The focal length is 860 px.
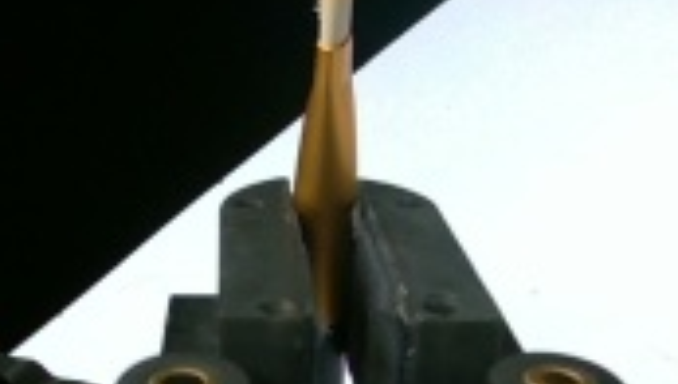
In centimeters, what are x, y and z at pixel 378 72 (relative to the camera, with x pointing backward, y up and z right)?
(-55.1, 7.6, 2.4)

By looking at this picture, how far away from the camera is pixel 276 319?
76 mm

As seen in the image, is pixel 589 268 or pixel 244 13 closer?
pixel 589 268

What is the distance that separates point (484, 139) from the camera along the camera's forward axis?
0.428 meters

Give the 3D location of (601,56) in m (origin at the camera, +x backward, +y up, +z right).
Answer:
(-0.439, 0.067, 0.129)

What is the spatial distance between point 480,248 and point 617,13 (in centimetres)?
18.1

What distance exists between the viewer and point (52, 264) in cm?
118.9

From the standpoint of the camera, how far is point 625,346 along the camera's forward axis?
0.286m

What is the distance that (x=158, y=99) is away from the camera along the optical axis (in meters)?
1.251

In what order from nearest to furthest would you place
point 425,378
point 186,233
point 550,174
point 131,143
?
point 425,378 → point 550,174 → point 186,233 → point 131,143

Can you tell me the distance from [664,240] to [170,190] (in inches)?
40.71

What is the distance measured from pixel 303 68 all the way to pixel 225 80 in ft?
0.484

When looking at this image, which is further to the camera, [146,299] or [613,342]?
[146,299]

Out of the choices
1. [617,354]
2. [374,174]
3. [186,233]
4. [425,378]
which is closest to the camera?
[425,378]

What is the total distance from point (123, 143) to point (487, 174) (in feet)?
2.994

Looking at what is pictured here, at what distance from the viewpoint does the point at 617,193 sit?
0.350 metres

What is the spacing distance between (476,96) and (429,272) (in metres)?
0.392

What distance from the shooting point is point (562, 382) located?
0.240 feet

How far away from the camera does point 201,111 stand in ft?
4.254

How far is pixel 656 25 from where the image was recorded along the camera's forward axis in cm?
43.9

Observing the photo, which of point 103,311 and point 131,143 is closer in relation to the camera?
point 103,311

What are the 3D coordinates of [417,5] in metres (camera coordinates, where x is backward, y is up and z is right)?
(-1.527, 0.328, 0.134)
